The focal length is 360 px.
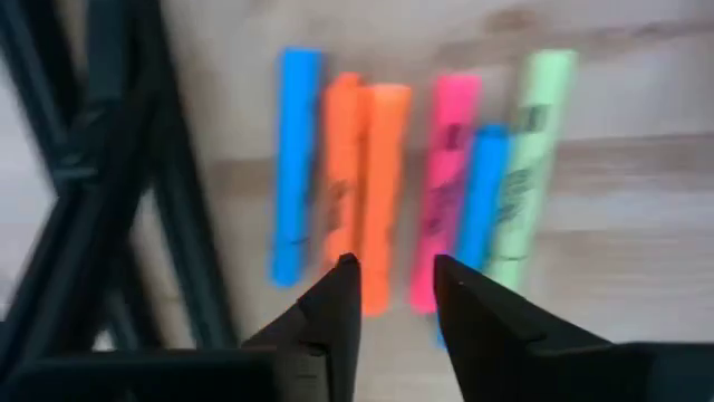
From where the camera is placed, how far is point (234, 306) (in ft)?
0.749

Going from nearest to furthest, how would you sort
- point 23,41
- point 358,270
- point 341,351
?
point 341,351 → point 358,270 → point 23,41

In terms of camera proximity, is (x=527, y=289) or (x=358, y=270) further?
(x=527, y=289)

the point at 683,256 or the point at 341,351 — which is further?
the point at 683,256

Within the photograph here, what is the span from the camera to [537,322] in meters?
0.064

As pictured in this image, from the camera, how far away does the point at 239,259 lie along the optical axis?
0.710 feet

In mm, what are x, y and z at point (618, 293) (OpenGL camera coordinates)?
(139, -47, -192)

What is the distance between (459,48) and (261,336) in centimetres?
15.1

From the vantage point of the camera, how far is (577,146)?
6.68 inches

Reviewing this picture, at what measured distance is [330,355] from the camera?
6.0 centimetres

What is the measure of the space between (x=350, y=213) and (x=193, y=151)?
0.089m

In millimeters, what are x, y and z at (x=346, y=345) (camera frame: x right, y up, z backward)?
(-3, -29, -75)

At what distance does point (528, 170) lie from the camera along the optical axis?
16.0cm

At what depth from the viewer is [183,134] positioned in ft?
0.589

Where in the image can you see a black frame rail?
(146, 201)

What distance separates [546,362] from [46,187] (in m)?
0.274

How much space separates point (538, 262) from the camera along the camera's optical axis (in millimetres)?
192
